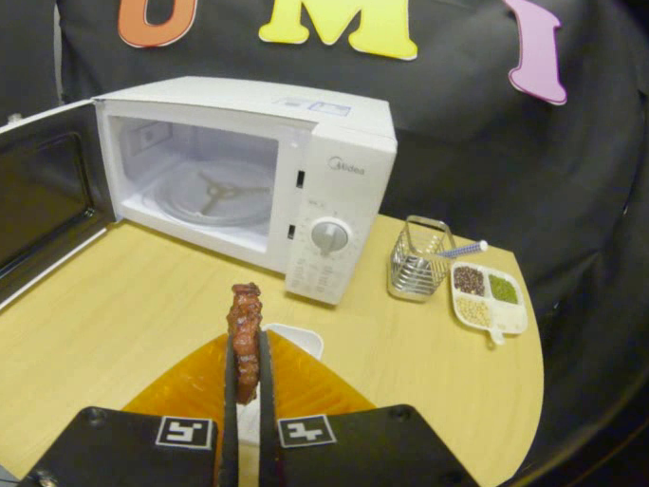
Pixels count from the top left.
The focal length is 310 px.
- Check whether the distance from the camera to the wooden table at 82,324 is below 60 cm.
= yes
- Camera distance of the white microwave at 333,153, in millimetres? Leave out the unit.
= 275
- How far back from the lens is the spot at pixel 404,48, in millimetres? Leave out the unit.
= 507
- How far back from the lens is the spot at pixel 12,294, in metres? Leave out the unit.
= 0.257
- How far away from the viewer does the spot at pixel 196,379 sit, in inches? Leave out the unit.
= 3.8
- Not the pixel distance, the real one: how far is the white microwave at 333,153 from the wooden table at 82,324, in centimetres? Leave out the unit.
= 37.8
